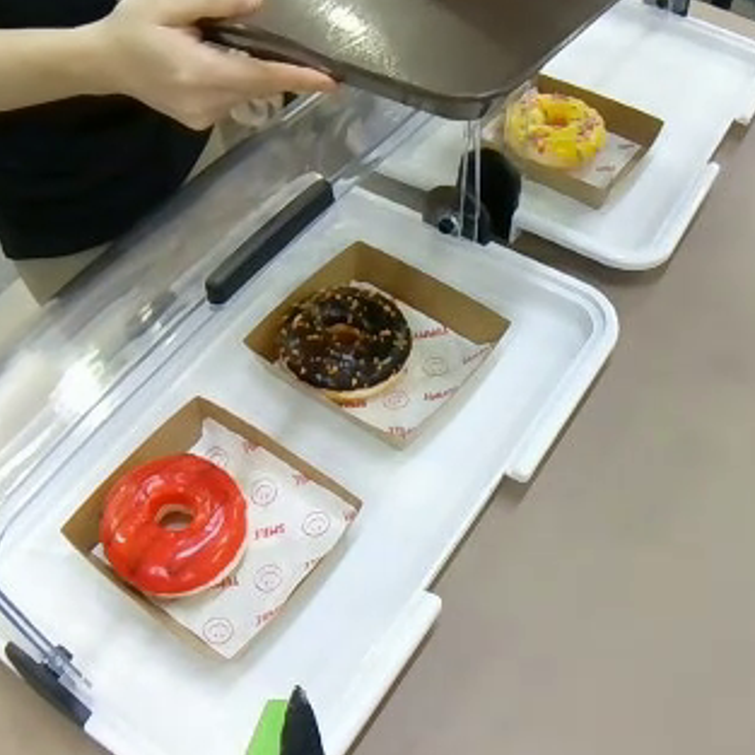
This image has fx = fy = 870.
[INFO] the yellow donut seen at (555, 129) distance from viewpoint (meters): 0.77
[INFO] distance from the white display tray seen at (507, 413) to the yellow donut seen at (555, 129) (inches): 13
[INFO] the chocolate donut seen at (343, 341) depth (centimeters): 60
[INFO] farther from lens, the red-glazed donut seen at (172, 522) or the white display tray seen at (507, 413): white display tray
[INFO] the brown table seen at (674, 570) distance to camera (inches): 22
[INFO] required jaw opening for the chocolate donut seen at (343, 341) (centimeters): 10
